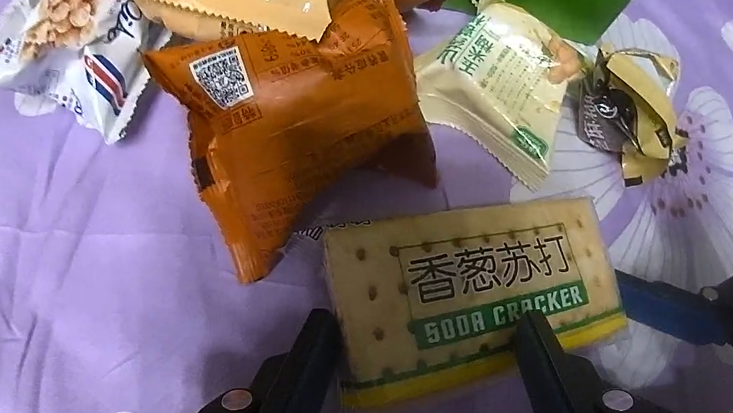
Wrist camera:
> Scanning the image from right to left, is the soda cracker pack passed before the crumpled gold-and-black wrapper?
no
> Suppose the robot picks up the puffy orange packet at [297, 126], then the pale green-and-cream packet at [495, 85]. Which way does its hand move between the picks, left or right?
right
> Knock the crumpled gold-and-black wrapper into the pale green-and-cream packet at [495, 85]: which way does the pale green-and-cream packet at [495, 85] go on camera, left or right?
left
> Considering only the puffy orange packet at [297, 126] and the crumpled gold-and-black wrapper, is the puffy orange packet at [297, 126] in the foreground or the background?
the foreground
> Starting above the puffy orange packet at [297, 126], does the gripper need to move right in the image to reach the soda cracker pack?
yes
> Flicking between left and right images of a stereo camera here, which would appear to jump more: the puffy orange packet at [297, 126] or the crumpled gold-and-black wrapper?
the puffy orange packet
